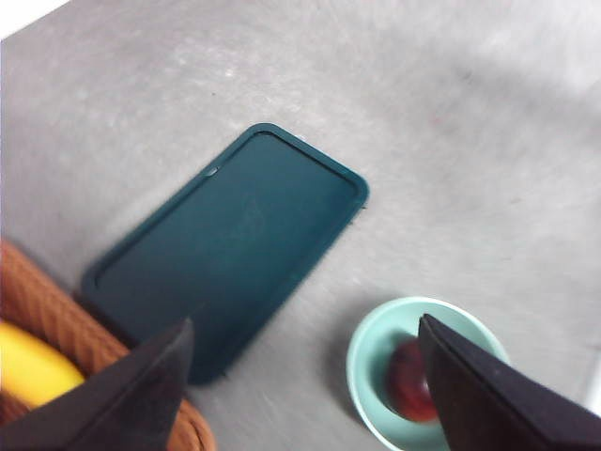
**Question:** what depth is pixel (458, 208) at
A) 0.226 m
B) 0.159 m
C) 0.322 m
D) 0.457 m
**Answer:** D

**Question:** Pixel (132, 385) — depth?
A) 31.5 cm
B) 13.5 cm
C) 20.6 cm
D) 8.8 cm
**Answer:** D

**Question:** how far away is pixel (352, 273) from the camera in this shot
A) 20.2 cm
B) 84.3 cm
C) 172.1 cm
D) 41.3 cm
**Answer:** D

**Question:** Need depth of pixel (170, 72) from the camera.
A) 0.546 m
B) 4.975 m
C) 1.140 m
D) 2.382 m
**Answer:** A

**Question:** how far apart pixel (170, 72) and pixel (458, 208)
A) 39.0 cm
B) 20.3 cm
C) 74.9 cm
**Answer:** A

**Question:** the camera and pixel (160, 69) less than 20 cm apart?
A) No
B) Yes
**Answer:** A

